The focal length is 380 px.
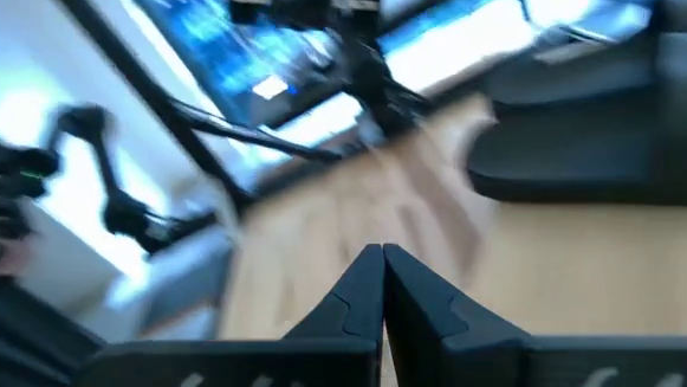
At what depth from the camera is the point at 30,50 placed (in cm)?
275.0

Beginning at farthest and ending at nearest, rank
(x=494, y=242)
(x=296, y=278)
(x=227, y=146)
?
(x=227, y=146)
(x=296, y=278)
(x=494, y=242)

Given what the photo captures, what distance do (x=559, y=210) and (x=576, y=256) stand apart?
0.041m

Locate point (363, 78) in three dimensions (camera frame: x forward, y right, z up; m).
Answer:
(0.728, 0.039, 0.217)

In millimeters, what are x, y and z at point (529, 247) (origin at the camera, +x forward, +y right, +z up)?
(261, 128, -37)

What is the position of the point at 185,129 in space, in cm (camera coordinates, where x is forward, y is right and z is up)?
(78.1, -32.1, 12.9)

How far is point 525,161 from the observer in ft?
0.885

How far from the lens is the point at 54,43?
2.835 meters

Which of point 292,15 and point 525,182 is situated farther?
point 292,15

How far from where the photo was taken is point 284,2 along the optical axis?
436 millimetres

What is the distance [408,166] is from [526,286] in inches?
17.39

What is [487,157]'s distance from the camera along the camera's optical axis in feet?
0.950

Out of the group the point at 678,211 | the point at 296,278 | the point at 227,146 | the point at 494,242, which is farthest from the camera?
the point at 227,146

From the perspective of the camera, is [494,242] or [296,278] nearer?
[494,242]

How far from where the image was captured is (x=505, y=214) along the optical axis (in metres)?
0.290

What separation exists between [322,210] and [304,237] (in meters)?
0.067

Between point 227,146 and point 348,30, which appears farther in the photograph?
point 227,146

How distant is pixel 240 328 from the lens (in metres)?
0.557

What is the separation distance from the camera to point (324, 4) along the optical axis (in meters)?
0.426

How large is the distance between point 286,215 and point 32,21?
3174 millimetres

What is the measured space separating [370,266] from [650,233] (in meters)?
0.224

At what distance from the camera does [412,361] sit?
74 millimetres

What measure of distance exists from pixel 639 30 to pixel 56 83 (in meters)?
3.539
